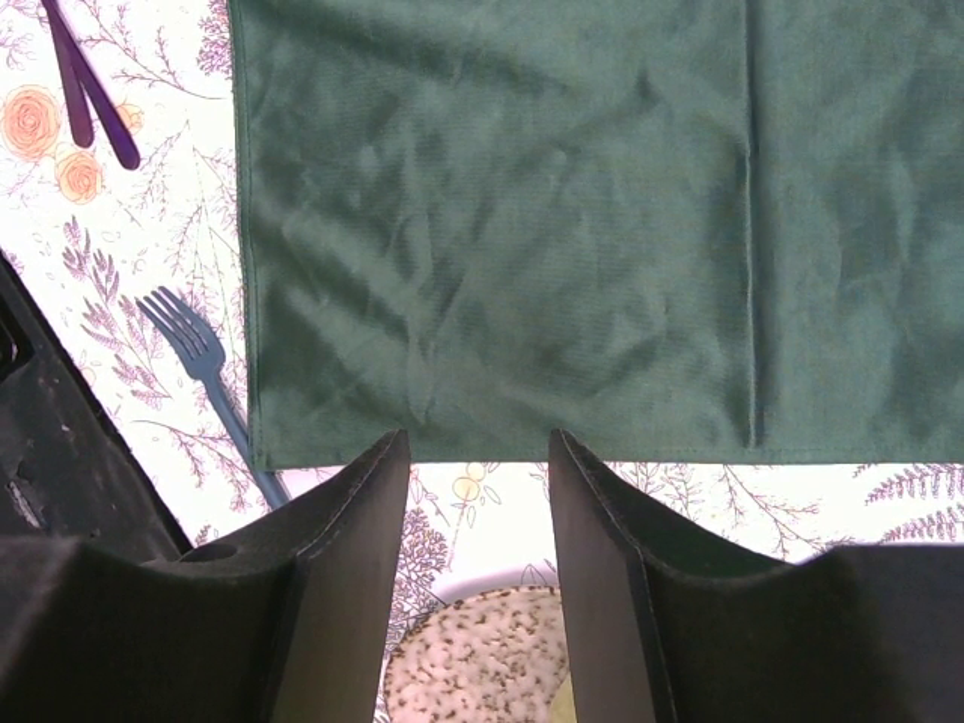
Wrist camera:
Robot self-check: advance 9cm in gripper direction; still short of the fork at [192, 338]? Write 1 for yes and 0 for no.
1
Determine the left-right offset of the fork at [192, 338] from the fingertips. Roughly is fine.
Left 6in
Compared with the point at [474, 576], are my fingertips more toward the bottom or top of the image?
Top
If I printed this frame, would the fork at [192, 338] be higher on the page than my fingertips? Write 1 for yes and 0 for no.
1
